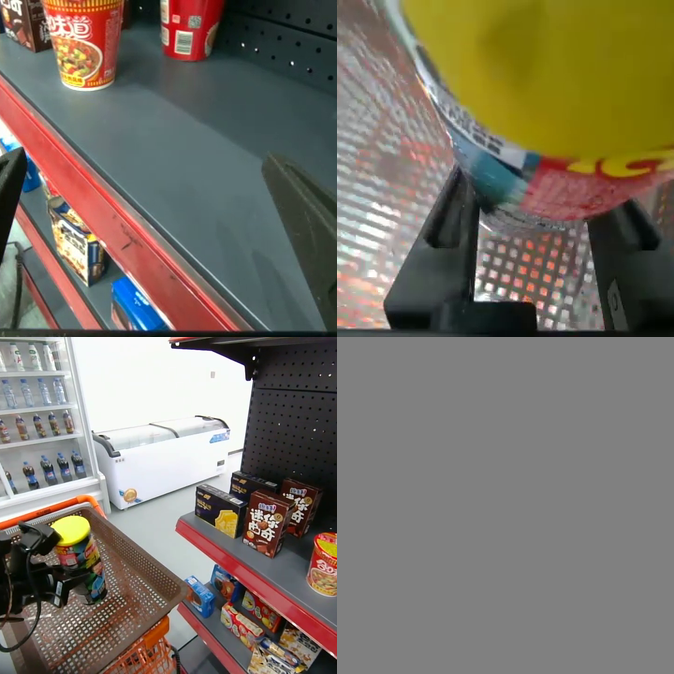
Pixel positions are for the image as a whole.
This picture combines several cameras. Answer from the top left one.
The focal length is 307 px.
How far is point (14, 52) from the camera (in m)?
0.472
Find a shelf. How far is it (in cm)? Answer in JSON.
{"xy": [202, 160], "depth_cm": 29.5}
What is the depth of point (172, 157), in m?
0.298
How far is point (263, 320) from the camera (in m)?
0.192
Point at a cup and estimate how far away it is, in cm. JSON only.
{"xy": [81, 42], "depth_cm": 34.9}
